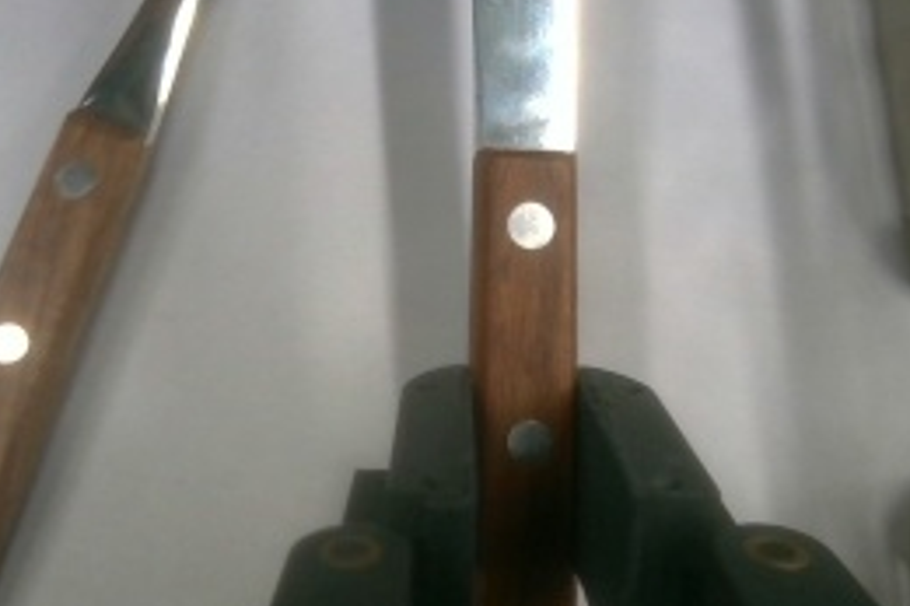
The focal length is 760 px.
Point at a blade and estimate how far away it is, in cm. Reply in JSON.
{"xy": [544, 43], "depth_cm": 9.2}
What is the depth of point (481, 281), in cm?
8.7
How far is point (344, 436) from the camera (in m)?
0.13
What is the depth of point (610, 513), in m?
0.07
